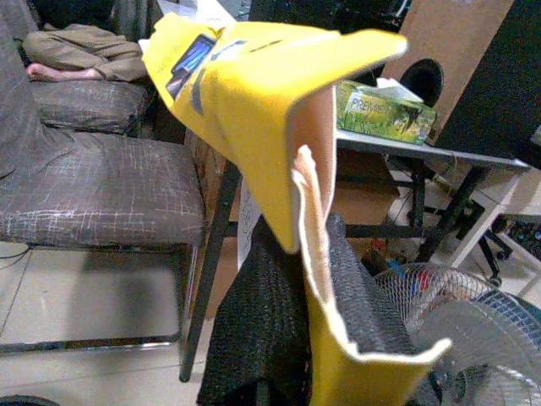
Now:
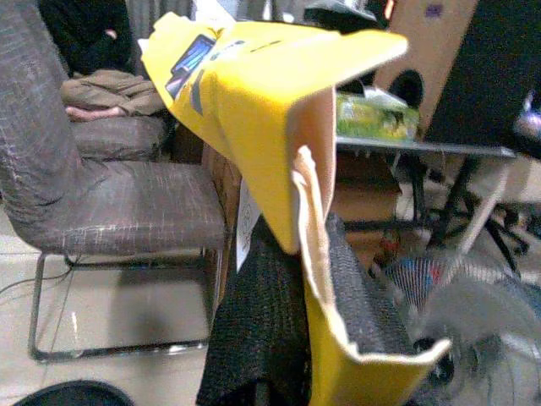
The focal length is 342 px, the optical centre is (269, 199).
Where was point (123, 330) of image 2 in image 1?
[83, 322]
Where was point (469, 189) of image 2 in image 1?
[473, 198]
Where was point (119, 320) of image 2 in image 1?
[79, 310]
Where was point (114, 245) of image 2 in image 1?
[71, 234]
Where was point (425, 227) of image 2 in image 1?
[421, 235]
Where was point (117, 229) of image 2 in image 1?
[75, 216]
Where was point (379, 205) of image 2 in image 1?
[376, 207]
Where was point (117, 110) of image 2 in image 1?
[93, 72]
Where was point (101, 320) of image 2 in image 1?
[58, 308]
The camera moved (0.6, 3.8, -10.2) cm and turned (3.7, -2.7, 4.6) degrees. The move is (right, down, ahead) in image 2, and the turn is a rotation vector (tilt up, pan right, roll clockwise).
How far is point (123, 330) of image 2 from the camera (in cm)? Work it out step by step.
Match in image 1: (83, 322)
Lens distortion: small
Without the rotation = (83, 322) rotated by (-3.7, 2.7, -4.6) degrees = (110, 358)
Parallax in y = 358 - 330 = 28 px
Pixels from centre = 358 - 199 = 159 px
Depth = (focal length * move down - pixels from centre * move ahead) / parallax = (342 * 3.8 - 159 * (-10.2)) / 28 = (1299.6 - (-1621.8)) / 28 = 2921.4 / 28 = 104.3 cm
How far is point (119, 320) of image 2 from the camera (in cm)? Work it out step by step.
Match in image 1: (79, 310)
Lens distortion: small
Without the rotation = (79, 310) rotated by (-3.7, 2.7, -4.6) degrees = (106, 346)
Parallax in y = 346 - 320 = 26 px
Pixels from centre = 346 - 199 = 147 px
Depth = (focal length * move down - pixels from centre * move ahead) / parallax = (342 * 3.8 - 147 * (-10.2)) / 26 = (1299.6 - (-1499.4)) / 26 = 2799 / 26 = 107.7 cm
